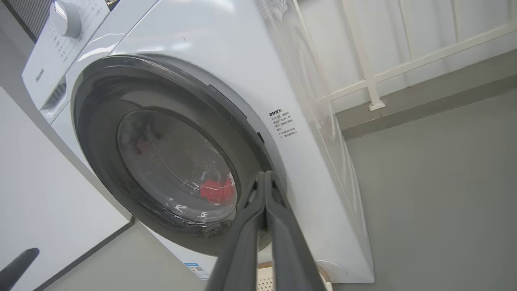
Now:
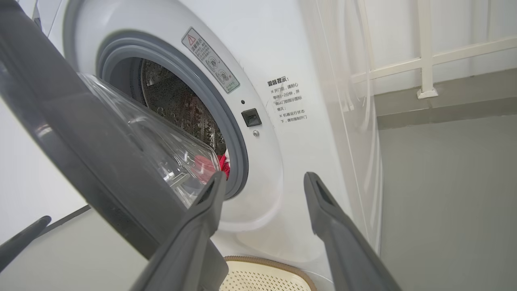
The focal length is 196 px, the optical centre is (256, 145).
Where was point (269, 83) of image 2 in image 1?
[270, 114]
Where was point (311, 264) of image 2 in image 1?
[319, 253]
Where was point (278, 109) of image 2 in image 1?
[277, 129]
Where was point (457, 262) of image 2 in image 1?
[427, 230]
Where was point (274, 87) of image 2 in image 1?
[273, 116]
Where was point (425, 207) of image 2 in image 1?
[394, 194]
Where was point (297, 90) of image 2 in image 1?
[289, 116]
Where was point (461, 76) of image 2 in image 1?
[399, 89]
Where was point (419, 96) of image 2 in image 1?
[371, 109]
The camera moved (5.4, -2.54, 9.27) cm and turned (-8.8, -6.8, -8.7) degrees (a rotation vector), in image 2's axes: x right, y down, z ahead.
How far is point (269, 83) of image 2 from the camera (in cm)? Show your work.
In image 1: (270, 114)
Lens distortion: small
Corrected for the turn = (270, 114) rotated by (8.8, 6.8, 8.7) degrees = (302, 86)
Parallax in x = 302 - 269 = 33 px
Pixels from centre = 302 - 256 = 46 px
Depth = (focal length * move right - pixels from centre * move ahead) / parallax = (196 * 5.4 - 46 * 9.27) / 33 = (1058.4 - 426.42) / 33 = 631.98 / 33 = 19.2 cm
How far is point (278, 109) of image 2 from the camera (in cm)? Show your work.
In image 1: (277, 129)
Lens distortion: small
Corrected for the turn = (277, 129) rotated by (8.8, 6.8, 8.7) degrees = (306, 103)
Parallax in x = 306 - 278 = 28 px
Pixels from centre = 306 - 256 = 50 px
Depth = (focal length * move right - pixels from centre * move ahead) / parallax = (196 * 5.4 - 50 * 9.27) / 28 = (1058.4 - 463.5) / 28 = 594.9 / 28 = 21.2 cm
